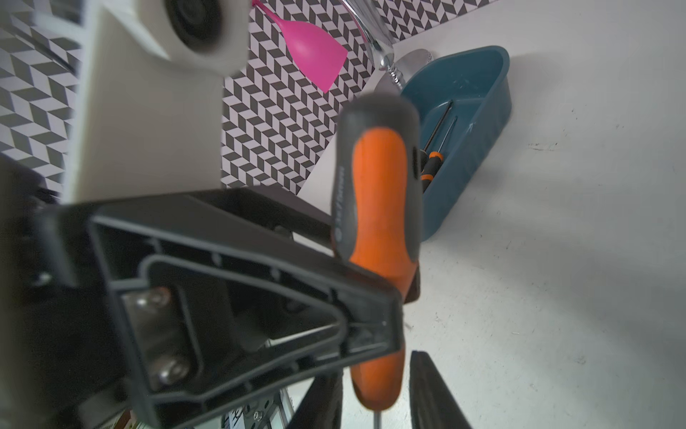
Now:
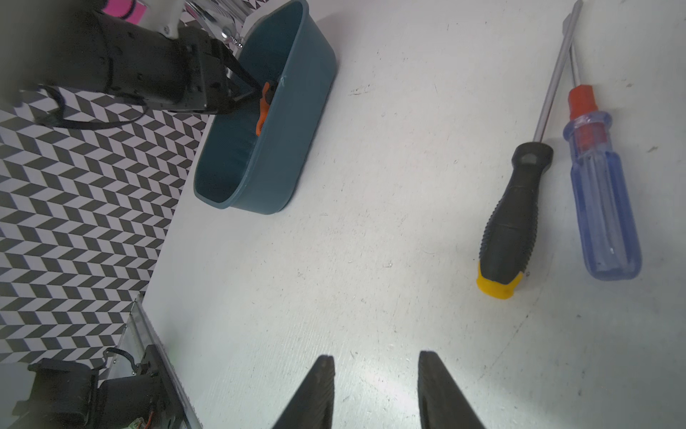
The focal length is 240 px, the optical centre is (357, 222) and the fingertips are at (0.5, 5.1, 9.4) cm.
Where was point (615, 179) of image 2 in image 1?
out of view
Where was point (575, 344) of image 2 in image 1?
out of view
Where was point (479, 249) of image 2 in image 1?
out of view
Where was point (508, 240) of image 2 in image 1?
out of view
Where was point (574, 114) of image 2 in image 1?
out of view
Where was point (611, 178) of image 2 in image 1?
out of view
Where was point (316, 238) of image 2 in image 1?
[466, 288]
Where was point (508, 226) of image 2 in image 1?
out of view
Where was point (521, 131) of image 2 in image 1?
out of view
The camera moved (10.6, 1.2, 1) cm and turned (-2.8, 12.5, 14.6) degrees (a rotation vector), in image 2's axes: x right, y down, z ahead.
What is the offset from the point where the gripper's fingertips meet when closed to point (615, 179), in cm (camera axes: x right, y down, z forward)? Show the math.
In image 1: out of view, so can't triangulate
Depth by eye ≈ 11.5 cm
Right of the camera = (x − centre x) × depth ÷ focal length = (615 − 357) × 11.5 ÷ 240 = 12.4 cm
Down from the camera = (y − centre y) × depth ÷ focal length = (179 − 222) × 11.5 ÷ 240 = -2.1 cm
Offset = (right, down, depth) − fingertips = (12.4, -2.1, 11.5) − (0.5, 5.1, 9.4) = (11.9, -7.2, 2.1) cm
Between the fingers? no
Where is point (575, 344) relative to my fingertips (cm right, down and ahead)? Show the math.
In image 1: out of view, so can't triangulate
Depth by eye ≈ 12.1 cm
Right of the camera ≈ 11.0 cm
Down from the camera ≈ 5.7 cm
Offset = (right, down, depth) − fingertips = (11.0, 5.7, 12.1) − (0.5, 5.1, 9.4) = (10.5, 0.6, 2.7) cm
Between the fingers? no
